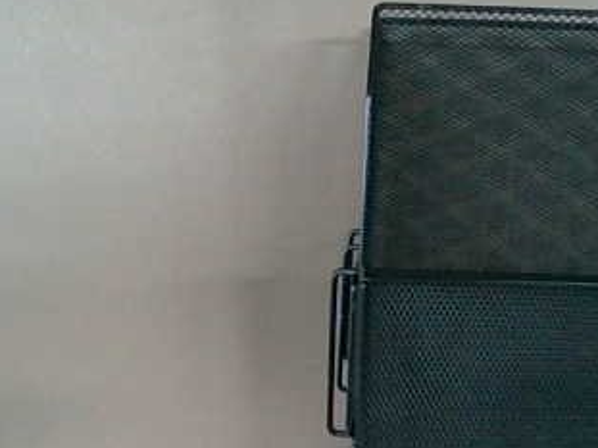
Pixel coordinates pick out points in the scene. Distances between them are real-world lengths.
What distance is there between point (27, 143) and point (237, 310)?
17.9 cm

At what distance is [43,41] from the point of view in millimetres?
501

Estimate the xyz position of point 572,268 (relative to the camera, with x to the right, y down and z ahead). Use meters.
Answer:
(0.184, 0.030, 0.494)

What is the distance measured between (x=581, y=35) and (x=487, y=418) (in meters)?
0.260

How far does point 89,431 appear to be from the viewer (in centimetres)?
53.7

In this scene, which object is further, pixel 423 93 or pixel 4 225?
pixel 4 225

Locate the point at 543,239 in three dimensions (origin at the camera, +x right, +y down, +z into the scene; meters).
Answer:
(0.163, 0.011, 0.493)

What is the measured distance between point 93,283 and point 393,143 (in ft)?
0.745

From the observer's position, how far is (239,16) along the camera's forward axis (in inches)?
19.28

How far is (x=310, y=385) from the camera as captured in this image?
519mm

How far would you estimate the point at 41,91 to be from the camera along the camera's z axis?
506mm

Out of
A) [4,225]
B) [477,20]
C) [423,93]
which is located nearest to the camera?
[477,20]

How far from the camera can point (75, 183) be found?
0.513 metres

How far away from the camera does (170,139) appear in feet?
1.653

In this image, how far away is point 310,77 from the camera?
0.491 m

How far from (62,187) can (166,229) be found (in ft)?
0.247

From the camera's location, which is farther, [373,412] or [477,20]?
[373,412]
